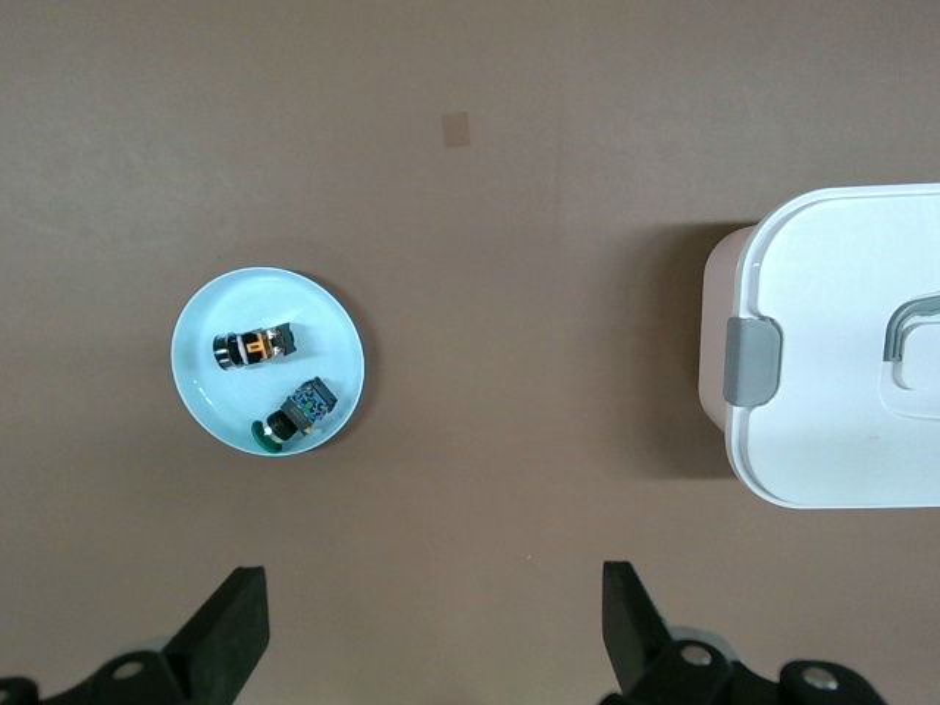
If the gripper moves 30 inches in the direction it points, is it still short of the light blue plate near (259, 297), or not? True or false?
False.
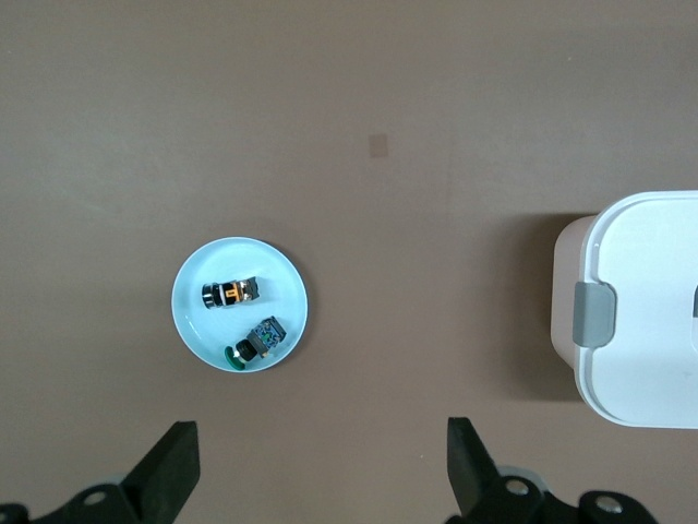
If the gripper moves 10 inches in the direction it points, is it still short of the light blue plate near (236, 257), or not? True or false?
True.
